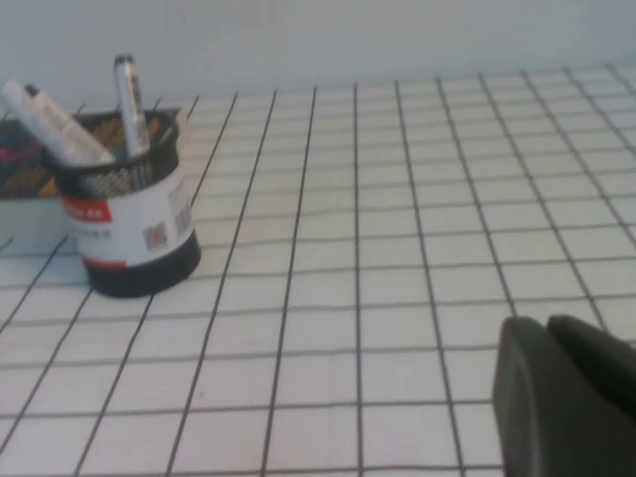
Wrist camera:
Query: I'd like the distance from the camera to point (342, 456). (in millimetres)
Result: 301
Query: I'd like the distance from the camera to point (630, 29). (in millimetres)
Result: 663
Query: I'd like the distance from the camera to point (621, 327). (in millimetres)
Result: 353
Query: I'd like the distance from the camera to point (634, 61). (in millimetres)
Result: 680
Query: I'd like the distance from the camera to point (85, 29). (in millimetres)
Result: 721
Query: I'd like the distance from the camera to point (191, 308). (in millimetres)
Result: 409
